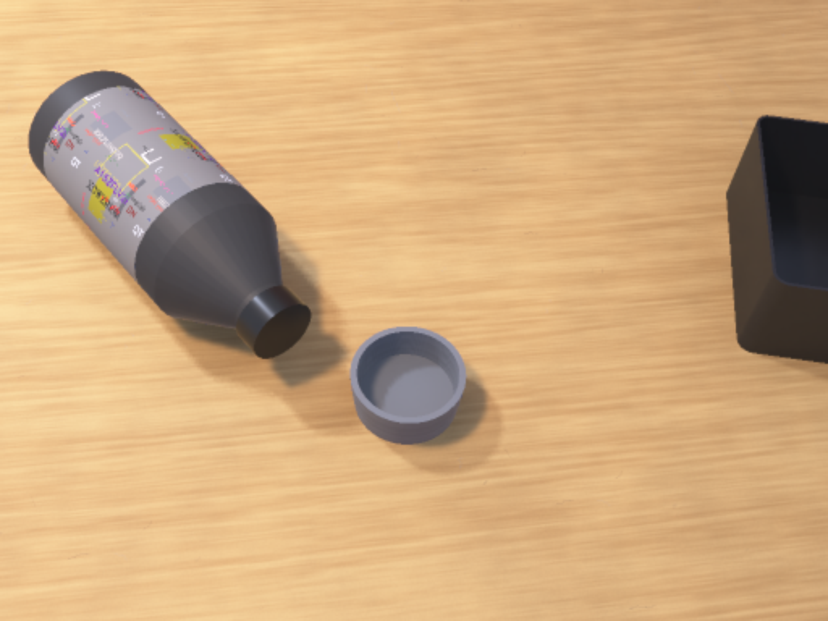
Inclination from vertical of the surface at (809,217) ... 90 deg
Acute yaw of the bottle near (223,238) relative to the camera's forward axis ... 45 deg
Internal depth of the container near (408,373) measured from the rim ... 1.6 centimeters
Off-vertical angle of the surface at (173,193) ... 81 deg
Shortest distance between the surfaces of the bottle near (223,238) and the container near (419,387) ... 2.4 centimeters
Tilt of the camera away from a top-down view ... 37 deg
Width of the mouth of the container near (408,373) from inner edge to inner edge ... 4.4 centimeters
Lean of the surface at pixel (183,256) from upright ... 42 deg
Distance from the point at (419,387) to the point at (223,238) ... 10.7 centimeters
